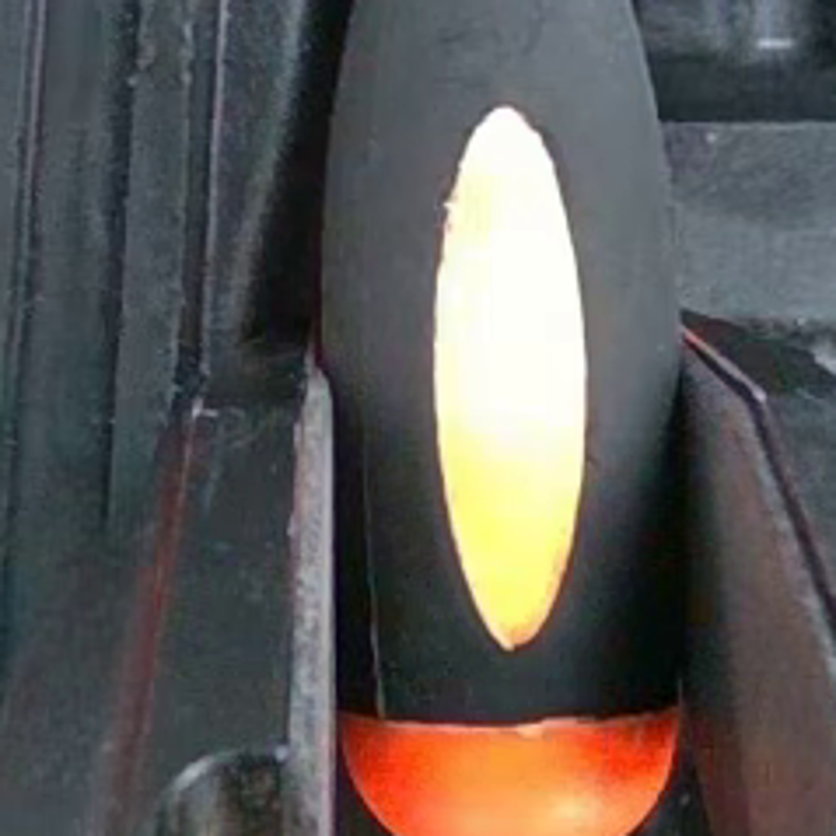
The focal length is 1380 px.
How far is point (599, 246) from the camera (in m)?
0.079
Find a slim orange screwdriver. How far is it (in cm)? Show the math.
Pixel: (498, 260)
Opposite edges: (330, 159), (662, 159)
Apparent size = 662 - 330 = 332 px
Real size ≈ 2.0 cm
Depth = focal length * real size / apparent size = 1380 * 2.0 / 332 = 8.3 cm
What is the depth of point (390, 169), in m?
0.079
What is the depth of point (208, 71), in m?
0.094
